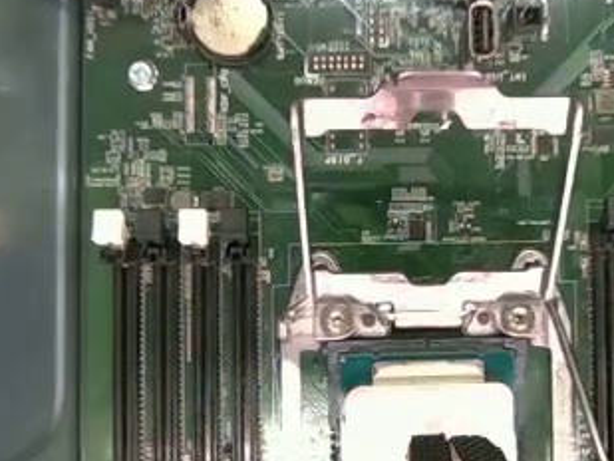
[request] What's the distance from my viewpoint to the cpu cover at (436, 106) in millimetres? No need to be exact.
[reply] The depth is 204 millimeters.
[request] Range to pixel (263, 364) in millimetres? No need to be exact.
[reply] Roughly 211 millimeters from the viewpoint.
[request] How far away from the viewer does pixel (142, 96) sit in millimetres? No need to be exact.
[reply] The depth is 213 millimeters.
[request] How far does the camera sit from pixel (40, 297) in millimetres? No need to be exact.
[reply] 200 millimeters or so.
